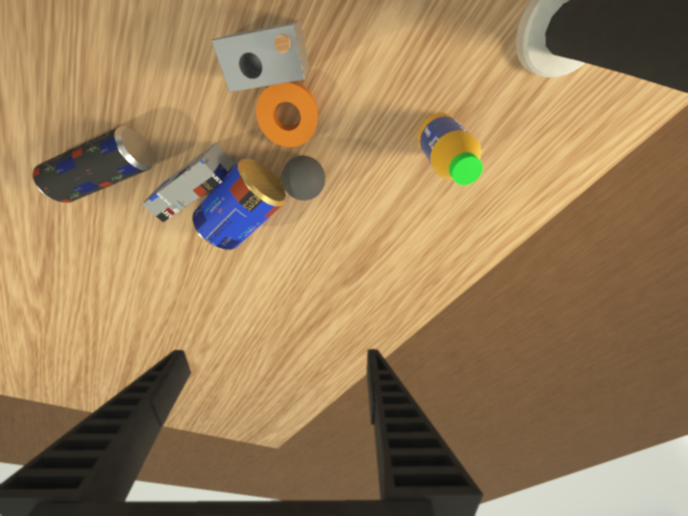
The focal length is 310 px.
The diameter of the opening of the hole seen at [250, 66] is 2cm.
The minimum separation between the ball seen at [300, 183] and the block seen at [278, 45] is 9cm.
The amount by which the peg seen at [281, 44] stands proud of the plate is 1cm.
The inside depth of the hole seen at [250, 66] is 4cm.
